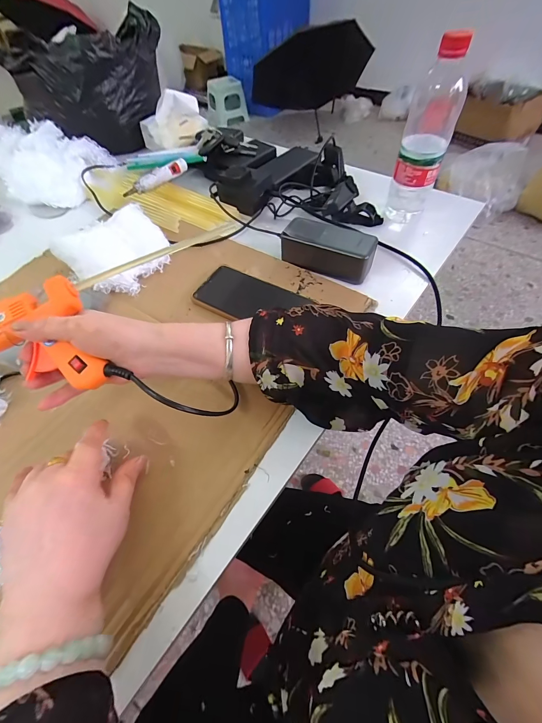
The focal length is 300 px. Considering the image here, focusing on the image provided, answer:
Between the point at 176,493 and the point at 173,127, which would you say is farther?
the point at 173,127

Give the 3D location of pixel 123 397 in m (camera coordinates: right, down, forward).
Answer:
(-0.168, 0.041, 0.345)

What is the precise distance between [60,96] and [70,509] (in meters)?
0.811

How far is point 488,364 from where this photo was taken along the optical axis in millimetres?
207

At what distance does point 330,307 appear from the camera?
0.309 meters

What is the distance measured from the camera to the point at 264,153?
2.142ft

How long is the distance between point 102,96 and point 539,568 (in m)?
0.952

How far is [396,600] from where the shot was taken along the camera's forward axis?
0.700ft

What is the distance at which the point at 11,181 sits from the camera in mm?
603

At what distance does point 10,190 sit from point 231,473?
0.725m

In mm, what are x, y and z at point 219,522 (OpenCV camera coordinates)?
(-47, 148, 279)

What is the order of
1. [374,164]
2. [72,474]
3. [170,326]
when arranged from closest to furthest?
[72,474] → [170,326] → [374,164]

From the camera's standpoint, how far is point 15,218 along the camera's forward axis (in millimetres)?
604

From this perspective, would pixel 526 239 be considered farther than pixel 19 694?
Yes

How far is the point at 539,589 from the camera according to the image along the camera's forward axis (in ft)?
0.479

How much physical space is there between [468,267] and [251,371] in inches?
68.50

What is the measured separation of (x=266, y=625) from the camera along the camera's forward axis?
837mm

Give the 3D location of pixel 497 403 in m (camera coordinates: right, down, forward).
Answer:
(0.148, 0.027, 0.198)

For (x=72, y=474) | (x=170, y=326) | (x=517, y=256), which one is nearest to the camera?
(x=72, y=474)

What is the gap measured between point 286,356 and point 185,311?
20.0 centimetres

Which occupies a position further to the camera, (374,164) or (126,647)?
(374,164)

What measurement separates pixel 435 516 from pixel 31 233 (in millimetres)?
753

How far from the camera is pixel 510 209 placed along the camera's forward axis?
1.859m
